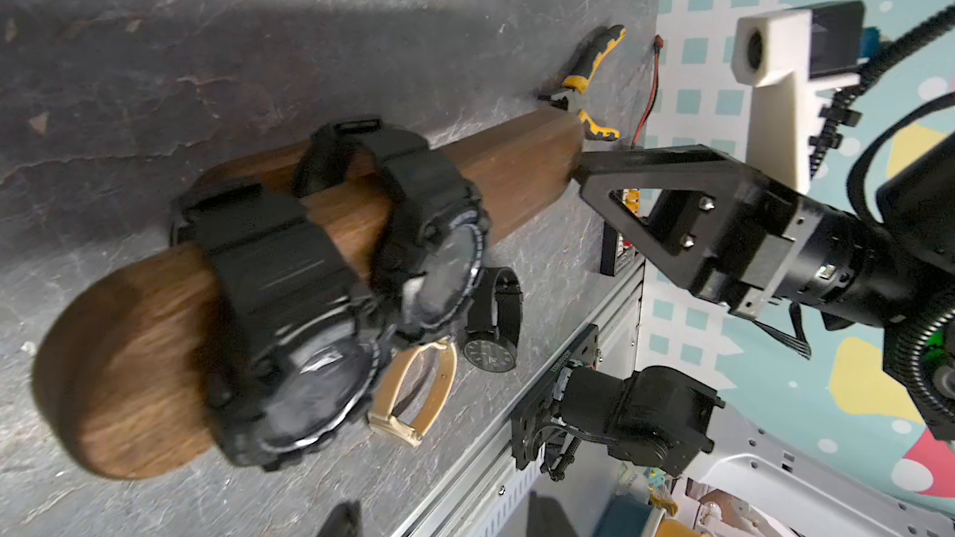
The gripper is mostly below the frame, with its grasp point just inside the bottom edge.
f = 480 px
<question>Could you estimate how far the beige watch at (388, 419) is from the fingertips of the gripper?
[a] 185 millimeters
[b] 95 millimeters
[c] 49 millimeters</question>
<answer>[a]</answer>
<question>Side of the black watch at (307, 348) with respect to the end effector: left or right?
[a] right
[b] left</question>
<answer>[b]</answer>
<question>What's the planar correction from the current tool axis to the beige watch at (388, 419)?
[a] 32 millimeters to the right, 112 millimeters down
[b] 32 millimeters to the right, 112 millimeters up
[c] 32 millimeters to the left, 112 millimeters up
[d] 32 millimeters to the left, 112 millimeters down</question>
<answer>[d]</answer>
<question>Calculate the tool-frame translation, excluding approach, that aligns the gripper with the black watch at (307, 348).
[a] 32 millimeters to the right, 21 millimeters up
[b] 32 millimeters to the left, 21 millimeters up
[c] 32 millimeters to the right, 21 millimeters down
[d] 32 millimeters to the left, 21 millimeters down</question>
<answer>[b]</answer>
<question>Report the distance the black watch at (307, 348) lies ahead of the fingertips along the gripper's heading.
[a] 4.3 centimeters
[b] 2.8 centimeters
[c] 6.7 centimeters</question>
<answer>[b]</answer>
